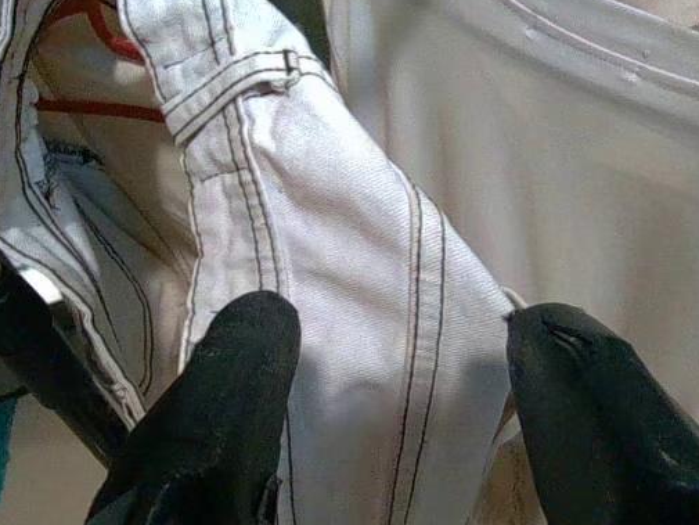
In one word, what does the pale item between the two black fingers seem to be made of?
Fabric
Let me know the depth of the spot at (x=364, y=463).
The spot at (x=364, y=463) sits about 13.6 cm away.
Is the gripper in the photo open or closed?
The gripper is open.
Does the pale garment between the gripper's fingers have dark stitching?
Yes, it does.
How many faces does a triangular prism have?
A triangular prism has five faces.
